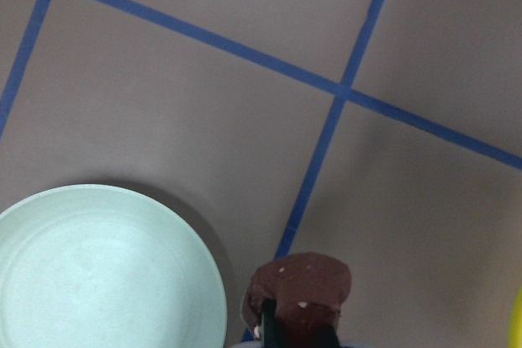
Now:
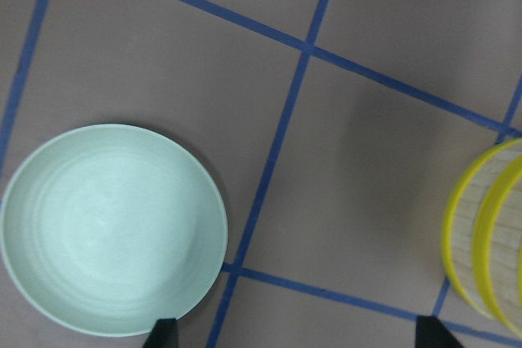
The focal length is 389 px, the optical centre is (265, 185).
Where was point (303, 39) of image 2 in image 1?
[338, 82]
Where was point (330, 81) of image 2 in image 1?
[370, 133]
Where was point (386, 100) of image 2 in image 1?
[443, 158]
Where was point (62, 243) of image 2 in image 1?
[29, 323]
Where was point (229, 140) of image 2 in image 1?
[239, 204]
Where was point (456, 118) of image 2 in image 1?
out of view
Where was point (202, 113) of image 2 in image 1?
[206, 170]
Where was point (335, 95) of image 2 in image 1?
[376, 150]
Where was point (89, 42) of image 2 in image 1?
[77, 84]
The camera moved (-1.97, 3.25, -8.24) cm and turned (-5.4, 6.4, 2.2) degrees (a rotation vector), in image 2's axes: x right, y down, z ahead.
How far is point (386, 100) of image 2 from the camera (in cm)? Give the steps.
Match in image 1: (443, 158)
Lens distortion: small
Corrected for the turn = (443, 158) rotated by (5.4, -6.4, -2.2) degrees = (393, 117)
Shift in y = 117 - 100 = 17 px
Pixels from centre = 117 - 185 = -68 px
Depth = (focal length * move down - pixels from centre * move ahead) / shift = (389 * 3.25 - (-68) * (-8.24)) / 17 = (1264.25 - 560.32) / 17 = 703.93 / 17 = 41.4 cm
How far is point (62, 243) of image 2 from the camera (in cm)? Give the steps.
Match in image 1: (29, 323)
Lens distortion: small
Corrected for the turn = (29, 323) rotated by (5.4, -6.4, -2.2) degrees = (-21, 302)
Shift in x = -21 - 62 = -83 px
Pixels from centre = -21 - 265 = -286 px
Depth = (focal length * move right - pixels from centre * move ahead) / shift = (389 * (-1.97) - (-286) * (-8.24)) / (-83) = (-766.33 - 2356.64) / (-83) = -3122.97 / (-83) = 37.6 cm
